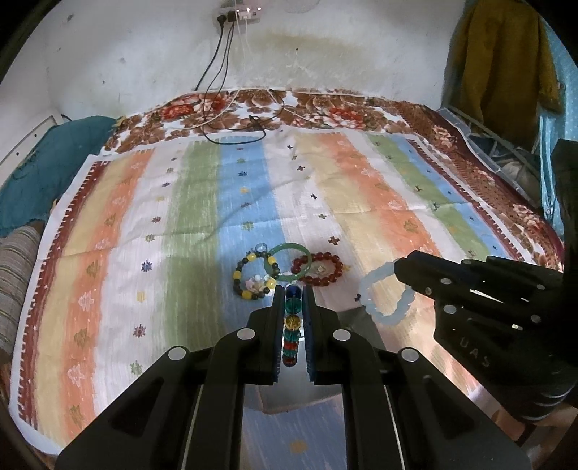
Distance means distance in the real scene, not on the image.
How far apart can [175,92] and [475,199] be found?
1247 mm

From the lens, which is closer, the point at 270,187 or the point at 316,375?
the point at 316,375

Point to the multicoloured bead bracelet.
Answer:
(292, 327)

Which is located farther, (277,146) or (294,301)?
(277,146)

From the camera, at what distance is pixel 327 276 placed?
13.37 inches

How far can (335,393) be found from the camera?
0.177 meters

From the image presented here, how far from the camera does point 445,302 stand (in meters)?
0.094

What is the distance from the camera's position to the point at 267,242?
376 millimetres

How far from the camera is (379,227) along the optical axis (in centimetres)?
42.0

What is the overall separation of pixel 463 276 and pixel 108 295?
449 mm

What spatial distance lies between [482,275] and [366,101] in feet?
3.464

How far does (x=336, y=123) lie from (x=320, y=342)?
84.8 centimetres

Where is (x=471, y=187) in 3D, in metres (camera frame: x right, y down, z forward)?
(0.675, -0.192, 0.623)

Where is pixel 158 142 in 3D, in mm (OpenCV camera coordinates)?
(-449, -323, 595)

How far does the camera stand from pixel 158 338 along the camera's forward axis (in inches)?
9.51

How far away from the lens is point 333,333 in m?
0.076

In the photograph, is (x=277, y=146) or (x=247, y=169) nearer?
(x=247, y=169)

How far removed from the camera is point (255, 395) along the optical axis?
0.215 meters
